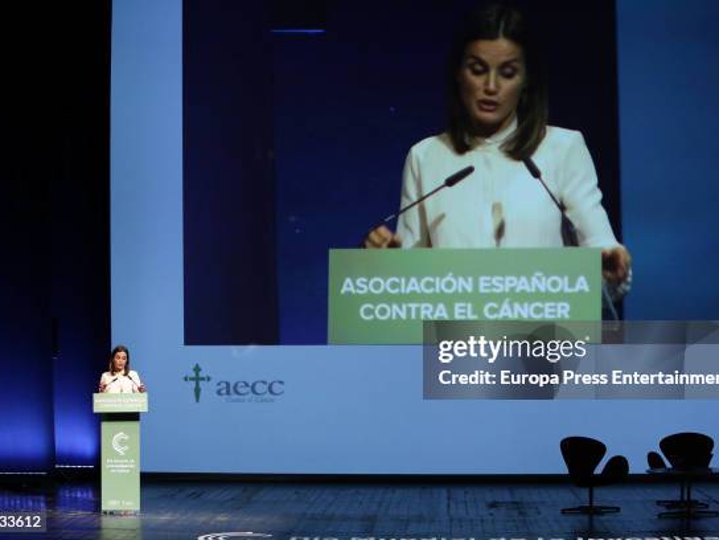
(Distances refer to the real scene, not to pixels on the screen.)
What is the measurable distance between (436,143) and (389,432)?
2.40m

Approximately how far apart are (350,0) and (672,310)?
3.64m

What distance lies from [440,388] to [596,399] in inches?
49.8

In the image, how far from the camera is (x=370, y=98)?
77.9 ft

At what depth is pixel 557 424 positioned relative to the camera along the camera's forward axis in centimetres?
2355

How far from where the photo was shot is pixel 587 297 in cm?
2303

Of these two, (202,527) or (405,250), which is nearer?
(202,527)

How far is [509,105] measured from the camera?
23.4 m

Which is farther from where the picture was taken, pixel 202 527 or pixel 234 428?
pixel 234 428

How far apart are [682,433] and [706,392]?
1.80 m

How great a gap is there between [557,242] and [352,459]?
2.54m

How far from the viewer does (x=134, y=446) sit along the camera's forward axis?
1923 cm

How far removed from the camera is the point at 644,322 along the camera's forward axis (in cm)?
2327

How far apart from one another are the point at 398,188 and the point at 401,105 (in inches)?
27.4

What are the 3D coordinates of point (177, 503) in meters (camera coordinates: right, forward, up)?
(-1.34, 21.34, -1.71)

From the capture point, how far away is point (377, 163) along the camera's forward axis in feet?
77.6

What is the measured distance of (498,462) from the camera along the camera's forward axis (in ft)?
77.7

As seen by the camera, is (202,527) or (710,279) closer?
(202,527)

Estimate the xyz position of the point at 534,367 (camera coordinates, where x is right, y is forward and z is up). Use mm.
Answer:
(1401, 23238, -777)

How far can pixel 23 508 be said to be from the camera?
20964 millimetres

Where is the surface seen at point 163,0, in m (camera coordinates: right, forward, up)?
(-1.63, 24.19, 2.24)
